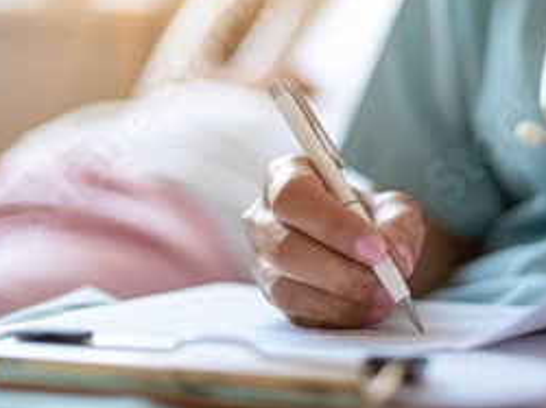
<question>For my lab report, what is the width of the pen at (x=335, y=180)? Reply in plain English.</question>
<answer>The real-world width of the pen at (x=335, y=180) is close to 11 mm.</answer>
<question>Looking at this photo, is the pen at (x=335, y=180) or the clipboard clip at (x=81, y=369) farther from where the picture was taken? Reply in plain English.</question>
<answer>Out of the pen at (x=335, y=180) and the clipboard clip at (x=81, y=369), the one further from the camera is the pen.</answer>
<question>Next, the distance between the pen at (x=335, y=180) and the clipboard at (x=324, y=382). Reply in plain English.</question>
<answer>Straight-line distance, the pen at (x=335, y=180) to the clipboard at (x=324, y=382): 205 mm.</answer>
